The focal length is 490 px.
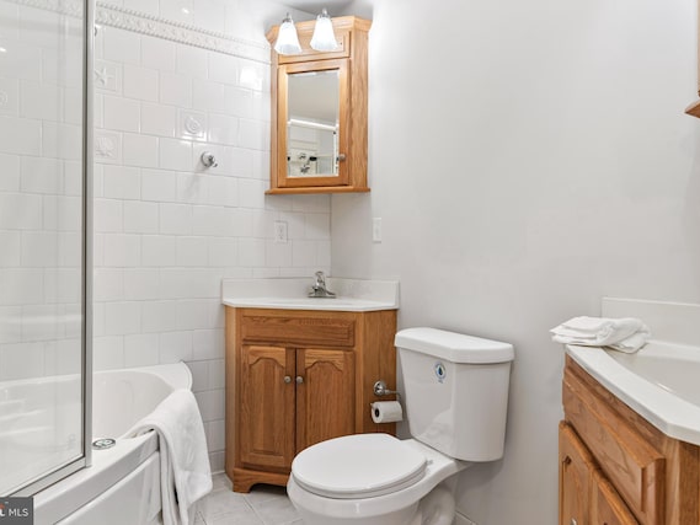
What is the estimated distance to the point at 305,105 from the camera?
2586mm

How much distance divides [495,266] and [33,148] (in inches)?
59.5

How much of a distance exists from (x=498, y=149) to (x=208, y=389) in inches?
71.2

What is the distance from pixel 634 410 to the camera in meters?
0.79

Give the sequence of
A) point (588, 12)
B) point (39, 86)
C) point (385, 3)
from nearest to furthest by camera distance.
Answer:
1. point (39, 86)
2. point (588, 12)
3. point (385, 3)

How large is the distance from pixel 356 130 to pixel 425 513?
5.81 ft

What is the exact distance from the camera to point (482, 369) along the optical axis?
5.57 feet

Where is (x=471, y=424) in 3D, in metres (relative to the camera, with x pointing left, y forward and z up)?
(-0.42, 1.70, -0.57)

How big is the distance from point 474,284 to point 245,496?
4.84 feet

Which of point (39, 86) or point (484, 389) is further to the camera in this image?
point (484, 389)

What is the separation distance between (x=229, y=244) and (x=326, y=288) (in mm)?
614

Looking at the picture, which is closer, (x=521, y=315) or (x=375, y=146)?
(x=521, y=315)

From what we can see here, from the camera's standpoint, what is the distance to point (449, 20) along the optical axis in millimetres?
2076

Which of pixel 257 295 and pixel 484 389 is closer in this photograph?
pixel 484 389

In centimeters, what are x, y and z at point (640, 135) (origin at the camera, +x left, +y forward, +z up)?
(-84, 142, 37)

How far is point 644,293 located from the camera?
1.40m

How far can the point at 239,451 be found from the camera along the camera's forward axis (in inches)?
92.8

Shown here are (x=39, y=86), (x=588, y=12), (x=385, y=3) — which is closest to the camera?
(x=39, y=86)

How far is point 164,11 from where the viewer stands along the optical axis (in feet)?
7.83

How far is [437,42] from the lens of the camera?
7.01 ft

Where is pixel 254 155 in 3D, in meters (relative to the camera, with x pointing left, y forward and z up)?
(0.52, 2.64, 0.58)

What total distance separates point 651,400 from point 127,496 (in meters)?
1.17

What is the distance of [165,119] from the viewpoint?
239cm
